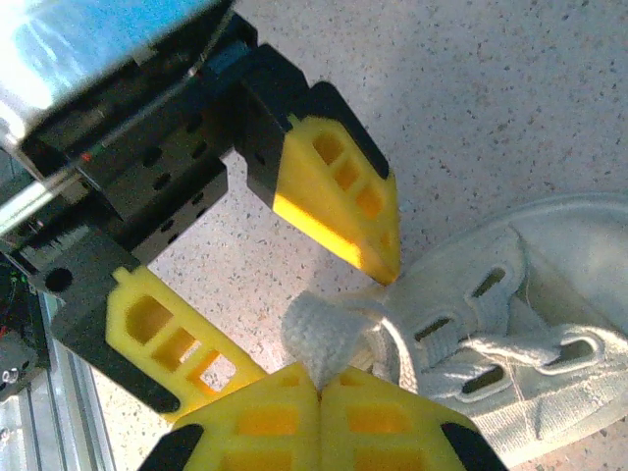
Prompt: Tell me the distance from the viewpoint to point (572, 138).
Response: 20.3 centimeters

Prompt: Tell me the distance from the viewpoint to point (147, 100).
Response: 11.0 centimeters

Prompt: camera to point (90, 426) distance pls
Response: 30.7 centimeters

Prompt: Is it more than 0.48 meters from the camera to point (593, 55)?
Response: no

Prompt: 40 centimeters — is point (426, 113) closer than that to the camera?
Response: yes

